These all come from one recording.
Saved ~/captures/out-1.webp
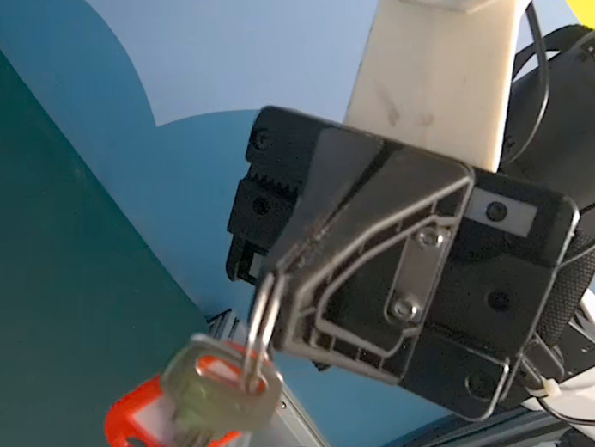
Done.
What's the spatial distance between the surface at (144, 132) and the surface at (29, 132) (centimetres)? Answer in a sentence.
The vector from the surface at (144, 132) to the surface at (29, 132) has a length of 14 centimetres.
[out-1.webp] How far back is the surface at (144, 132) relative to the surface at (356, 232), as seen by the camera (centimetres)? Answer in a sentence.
The depth gap between the surface at (356, 232) and the farther surface at (144, 132) is 53 centimetres.
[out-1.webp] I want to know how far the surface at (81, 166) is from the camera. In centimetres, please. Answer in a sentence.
The surface at (81, 166) appears at a camera distance of 65 centimetres.
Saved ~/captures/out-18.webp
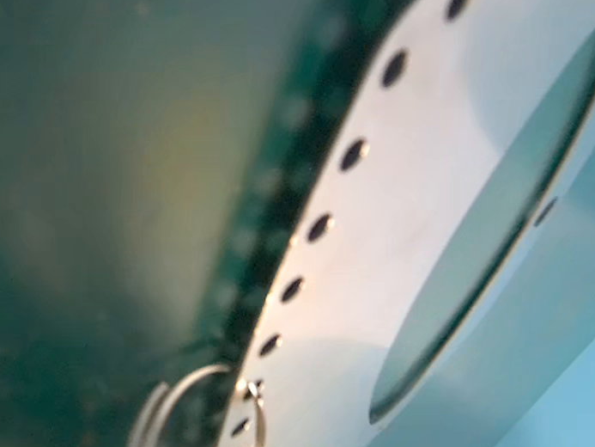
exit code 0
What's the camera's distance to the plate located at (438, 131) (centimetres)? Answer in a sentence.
The plate located at (438, 131) has a depth from the camera of 9 centimetres.
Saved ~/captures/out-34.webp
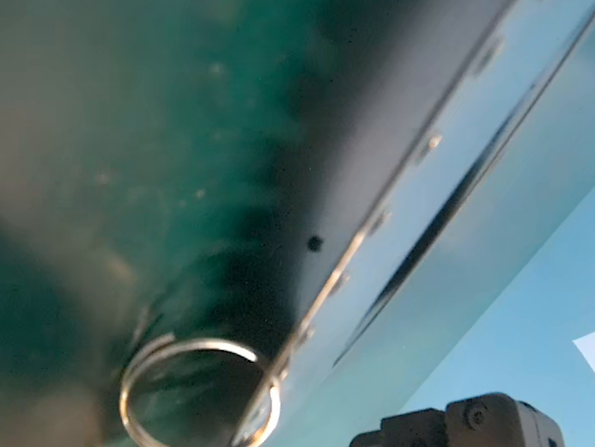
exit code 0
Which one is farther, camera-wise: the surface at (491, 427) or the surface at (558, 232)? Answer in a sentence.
In terms of distance to the camera, between the surface at (491, 427) and the surface at (558, 232) the larger belongs to the surface at (558, 232).
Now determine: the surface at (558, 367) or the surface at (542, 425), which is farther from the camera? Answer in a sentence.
In this photo, of the surface at (558, 367) and the surface at (542, 425), the more distant one is the surface at (558, 367).
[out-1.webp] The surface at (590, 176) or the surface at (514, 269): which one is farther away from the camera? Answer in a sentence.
Out of the surface at (590, 176) and the surface at (514, 269), the one further from the camera is the surface at (590, 176).
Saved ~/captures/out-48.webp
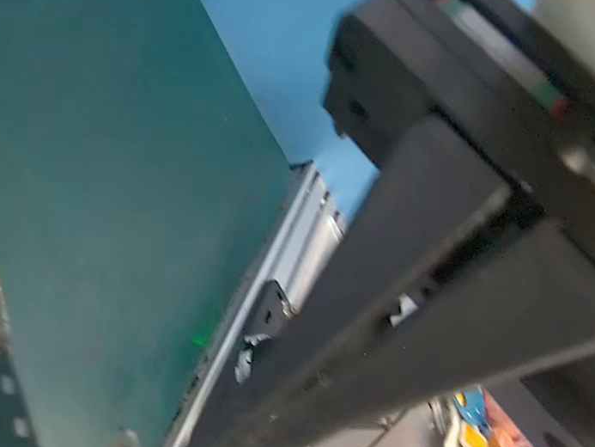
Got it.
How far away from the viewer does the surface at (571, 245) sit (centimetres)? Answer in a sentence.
In camera coordinates, the surface at (571, 245) has a depth of 11 centimetres.
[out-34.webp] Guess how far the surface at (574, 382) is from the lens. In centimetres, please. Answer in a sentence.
The surface at (574, 382) sits 64 centimetres from the camera.
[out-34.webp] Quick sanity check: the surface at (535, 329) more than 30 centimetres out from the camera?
Yes
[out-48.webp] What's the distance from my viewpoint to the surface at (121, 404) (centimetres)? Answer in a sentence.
The image puts the surface at (121, 404) at a depth of 39 centimetres.
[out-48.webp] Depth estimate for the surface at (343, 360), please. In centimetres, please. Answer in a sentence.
The image puts the surface at (343, 360) at a depth of 11 centimetres.
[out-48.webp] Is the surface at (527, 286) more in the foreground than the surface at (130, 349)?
Yes
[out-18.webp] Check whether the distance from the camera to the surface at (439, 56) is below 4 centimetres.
No
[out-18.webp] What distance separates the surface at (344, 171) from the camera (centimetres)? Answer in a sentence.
The depth at the surface at (344, 171) is 7 centimetres.
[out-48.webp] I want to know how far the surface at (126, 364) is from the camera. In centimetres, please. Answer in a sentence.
The z-distance from the camera to the surface at (126, 364) is 40 centimetres.
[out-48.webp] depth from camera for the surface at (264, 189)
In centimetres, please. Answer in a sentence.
The range from the camera to the surface at (264, 189) is 64 centimetres.
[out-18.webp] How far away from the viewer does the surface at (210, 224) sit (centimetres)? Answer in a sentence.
The z-distance from the camera to the surface at (210, 224) is 6 centimetres.
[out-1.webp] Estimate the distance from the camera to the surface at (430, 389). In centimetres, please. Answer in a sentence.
The camera sees the surface at (430, 389) at a depth of 19 centimetres.
